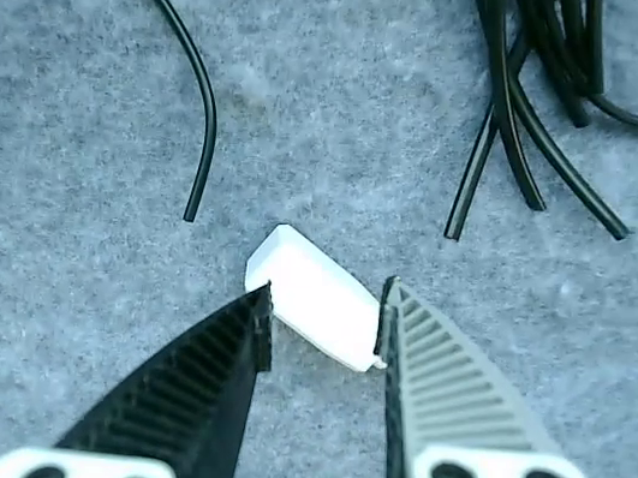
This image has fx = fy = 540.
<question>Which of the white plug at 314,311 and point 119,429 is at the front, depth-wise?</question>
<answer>point 119,429</answer>
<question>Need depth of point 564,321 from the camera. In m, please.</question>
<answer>roughly 0.196 metres</answer>
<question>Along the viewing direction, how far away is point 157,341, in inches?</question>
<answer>roughly 7.7 inches</answer>
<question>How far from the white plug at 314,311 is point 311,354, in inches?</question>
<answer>roughly 1.2 inches</answer>
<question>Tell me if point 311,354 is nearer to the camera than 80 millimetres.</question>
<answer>nope</answer>
